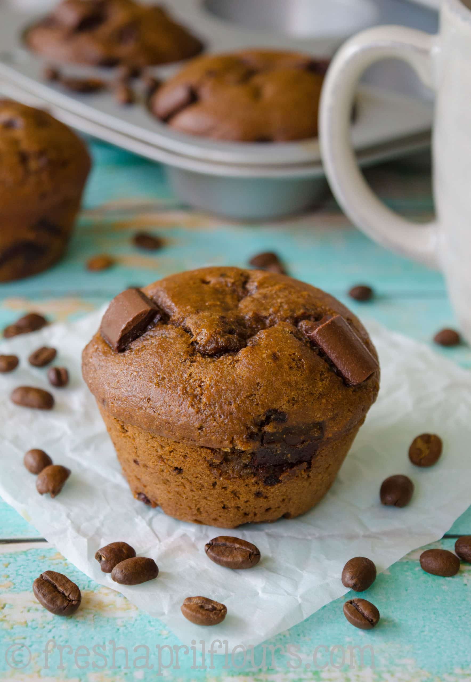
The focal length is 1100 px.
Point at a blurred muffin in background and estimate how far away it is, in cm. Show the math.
Pixel: (244, 96)
Opposite edges: (149, 101), (320, 92)
Apparent span = √((320 - 149)² + (101 - 92)²) = 171 px
Physical span ≈ 6.7 cm
Depth = focal length · physical span / apparent span = 1100 · 6.7 / 171 = 43.1 cm
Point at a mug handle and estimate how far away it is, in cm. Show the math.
Pixel: (343, 149)
Opposite edges: (366, 30), (382, 245)
Apparent span = √((382 - 366)² + (245 - 30)²) = 216 px
Physical span ≈ 6.8 cm
Depth = focal length · physical span / apparent span = 1100 · 6.8 / 216 = 34.6 cm
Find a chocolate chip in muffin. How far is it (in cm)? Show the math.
Pixel: (341, 348)
Opposite edges: (304, 320), (370, 376)
Apparent span = √((370 - 304)² + (376 - 320)²) = 87 px
Physical span ≈ 2.2 cm
Depth = focal length · physical span / apparent span = 1100 · 2.2 / 87 = 27.8 cm
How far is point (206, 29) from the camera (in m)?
0.516
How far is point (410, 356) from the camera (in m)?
0.352
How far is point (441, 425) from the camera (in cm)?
32.4
